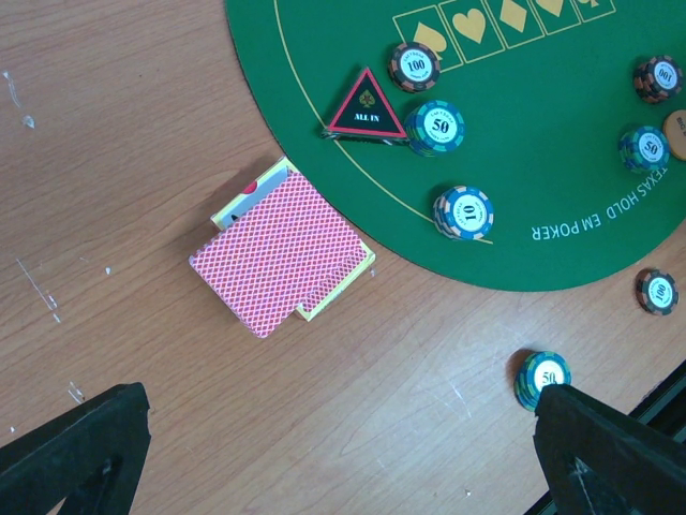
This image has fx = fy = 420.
The surface at (204, 263) and the surface at (39, 461) differ in depth, and the closer of them is the surface at (39, 461).
The distance from the camera to the surface at (456, 440) is 31 centimetres.
Between the surface at (542, 428) and the surface at (89, 384), the nearer to the camera turns out to be the surface at (542, 428).
The z-distance from the camera to the surface at (362, 456) is 29 centimetres.
The distance between the lens and the surface at (69, 35) is 28 centimetres.
The distance separating the surface at (204, 263) and the surface at (456, 440) is roughly 22 centimetres.
The segment joining the surface at (39, 461) and the surface at (69, 35) has a length of 31 centimetres.
